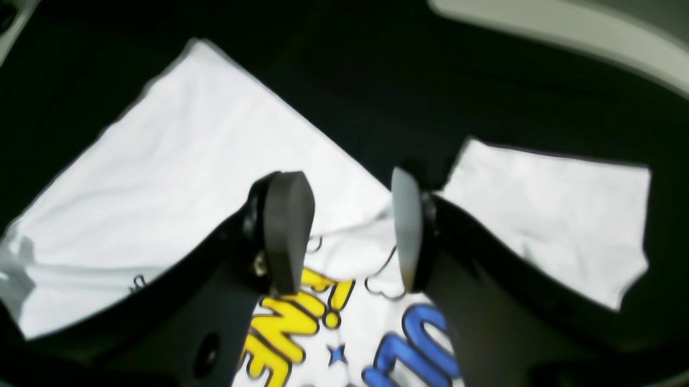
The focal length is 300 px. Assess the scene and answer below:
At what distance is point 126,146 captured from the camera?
1.177 feet

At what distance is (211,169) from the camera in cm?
34.1

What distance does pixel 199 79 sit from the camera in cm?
37.1

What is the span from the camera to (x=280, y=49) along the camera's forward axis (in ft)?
1.220

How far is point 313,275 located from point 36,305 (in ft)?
1.008

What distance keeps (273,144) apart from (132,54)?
0.243 metres

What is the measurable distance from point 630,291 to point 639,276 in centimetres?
1.8

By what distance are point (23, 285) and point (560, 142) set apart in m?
0.608

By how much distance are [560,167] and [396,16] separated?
0.260 metres

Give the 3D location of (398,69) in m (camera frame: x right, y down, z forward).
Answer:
(0.064, -0.149, 0.351)

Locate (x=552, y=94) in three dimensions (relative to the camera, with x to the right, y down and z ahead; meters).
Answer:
(0.230, -0.110, 0.326)

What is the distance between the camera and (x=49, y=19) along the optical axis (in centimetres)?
41.8

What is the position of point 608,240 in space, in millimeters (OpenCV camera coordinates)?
(257, 46, 285)

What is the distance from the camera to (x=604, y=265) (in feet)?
0.918

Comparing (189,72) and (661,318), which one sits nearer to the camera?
(661,318)

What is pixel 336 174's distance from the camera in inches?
12.78

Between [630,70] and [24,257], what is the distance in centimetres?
71.9

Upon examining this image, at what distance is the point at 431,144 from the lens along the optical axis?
0.324 meters

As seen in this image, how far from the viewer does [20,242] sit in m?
0.336
